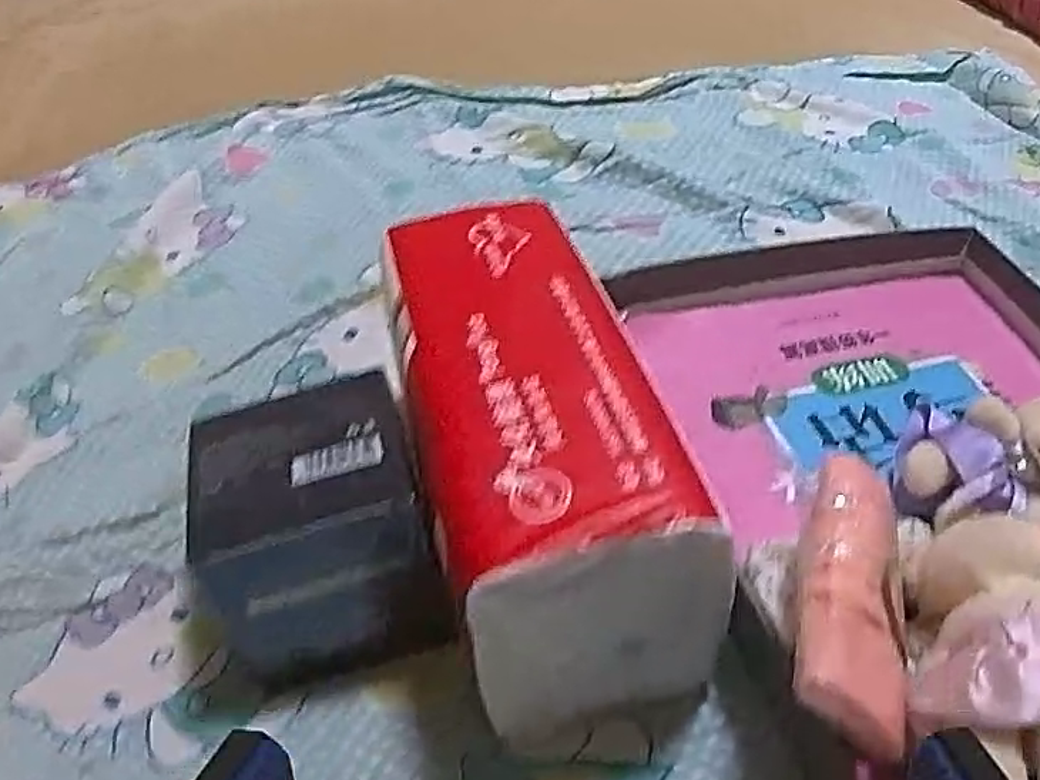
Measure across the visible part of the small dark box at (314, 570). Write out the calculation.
True size ≈ 9.7 cm
Opposite edges: (269, 400), (342, 673)
Size in pixels = sqrt((342 - 269)^2 + (673 - 400)^2) = 283 px
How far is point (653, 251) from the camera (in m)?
0.453
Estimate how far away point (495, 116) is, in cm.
53.5
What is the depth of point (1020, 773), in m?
0.211
